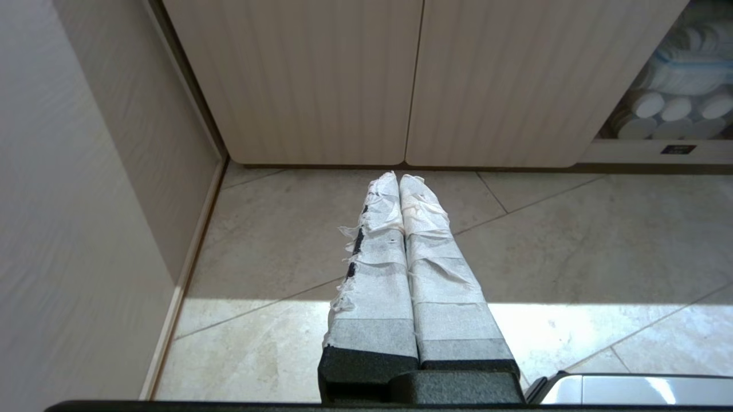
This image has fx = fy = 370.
The spot at pixel (x=705, y=169) vs the spot at pixel (x=24, y=277): how much deeper into the scene is the first (cm)? Reply in plain English.
It's 55.0 centimetres deeper.
Let me know the depth of the spot at pixel (x=572, y=301). Answer in cm. Reply in plain English.
Depth: 77.8 centimetres.
In terms of distance from the camera, does the spot at pixel (x=184, y=127) exceed the spot at pixel (x=135, y=182)?
yes
Where along the depth axis is the spot at pixel (x=121, y=155), counting from the camera (cm)? Reply in plain English.
The camera is 58.8 centimetres from the spot at pixel (x=121, y=155).
Kindly provide the distance between the spot at pixel (x=184, y=127) and the spot at pixel (x=572, y=301). Answer in cm. Reply in plain English.
Looks like 89.6 centimetres.
How far does the spot at pixel (x=705, y=169) sit from the spot at pixel (x=123, y=50) (cm)? Reply in plain English.
Close to 134.3 centimetres.
What is the distance between the camera and the spot at pixel (x=123, y=50) (cm)? Reply in plain English.
58.9 centimetres.
